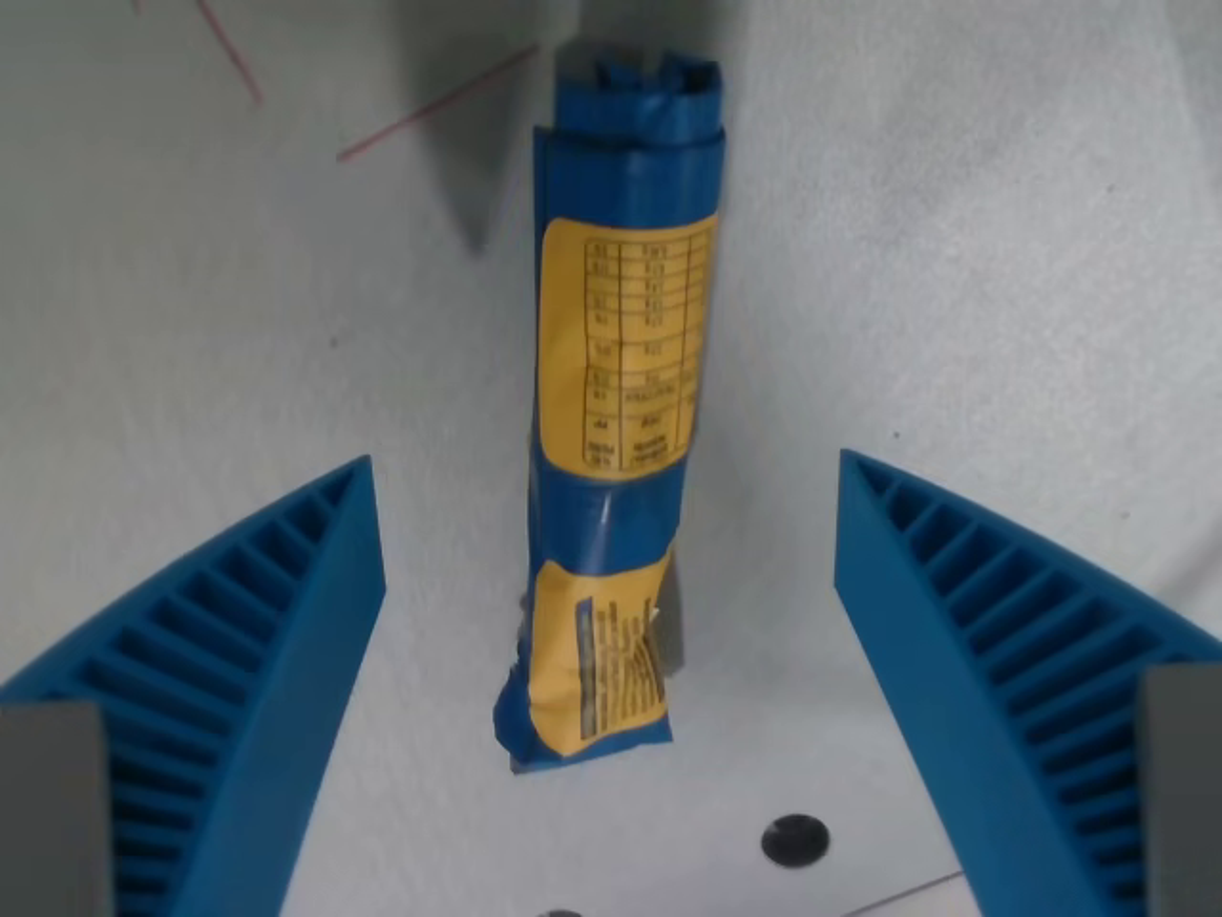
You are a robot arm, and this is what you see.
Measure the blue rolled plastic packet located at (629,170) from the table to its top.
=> 3.8 cm
